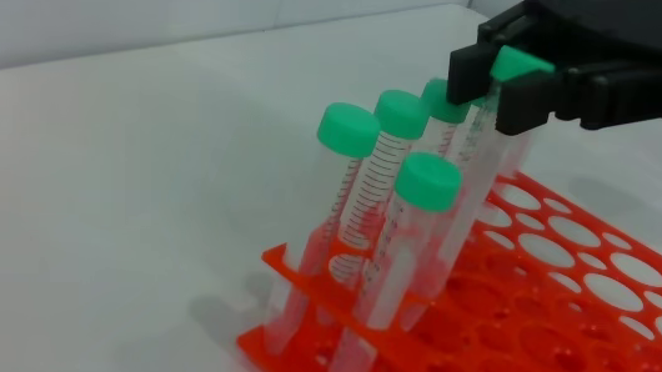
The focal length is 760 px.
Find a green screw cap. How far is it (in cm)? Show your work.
Location: (350, 127)
Opposite edges: (323, 120), (376, 141)
Span in pixels = sqrt((376 - 323)^2 + (141 - 120)^2) = 57 px
Physical span: about 1.9 cm
Distance = focal length * physical span / span in pixels = 760 * 1.9 / 57 = 25.3 cm
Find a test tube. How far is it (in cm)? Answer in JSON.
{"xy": [427, 184], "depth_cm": 24.1}
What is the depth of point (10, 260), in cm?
32.8
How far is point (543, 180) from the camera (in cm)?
56.7
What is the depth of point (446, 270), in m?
0.307
